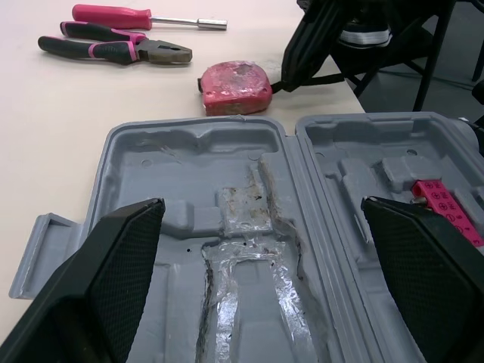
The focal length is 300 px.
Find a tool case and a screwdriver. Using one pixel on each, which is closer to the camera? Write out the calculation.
Tool case: at (268, 275), depth ≈ 15.1 cm
Screwdriver: at (115, 17), depth ≈ 33.2 cm
Depths: 15.1 < 33.2
Answer: tool case
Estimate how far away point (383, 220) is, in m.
0.088
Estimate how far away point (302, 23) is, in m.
0.224
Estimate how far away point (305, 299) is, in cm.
14.3
